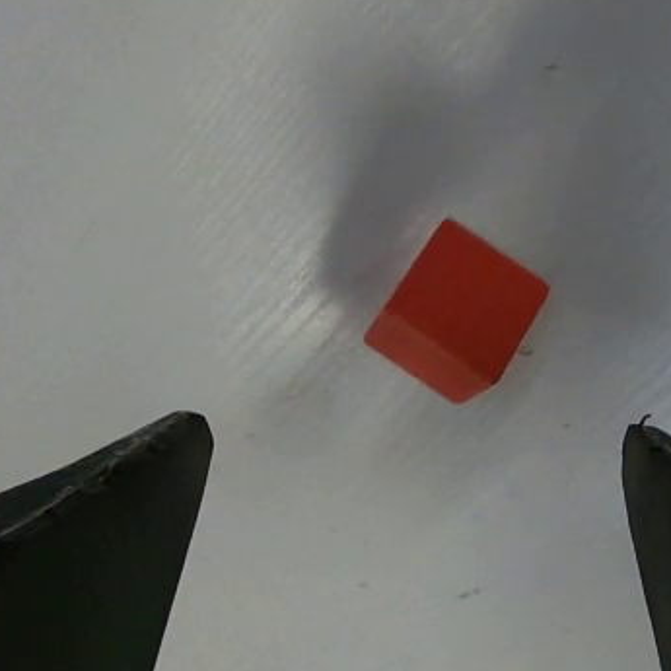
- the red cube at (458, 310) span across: 30 mm
